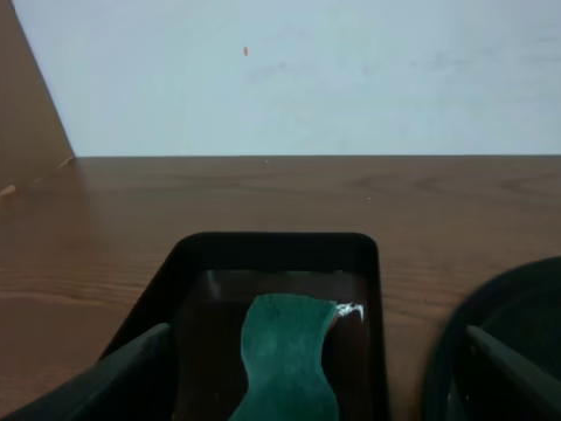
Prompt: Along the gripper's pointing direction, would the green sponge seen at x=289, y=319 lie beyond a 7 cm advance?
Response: yes

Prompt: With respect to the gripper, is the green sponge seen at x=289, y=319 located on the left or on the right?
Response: left

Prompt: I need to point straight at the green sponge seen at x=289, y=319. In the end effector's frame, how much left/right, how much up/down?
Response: 2.0 cm to the left, then 12.7 cm down

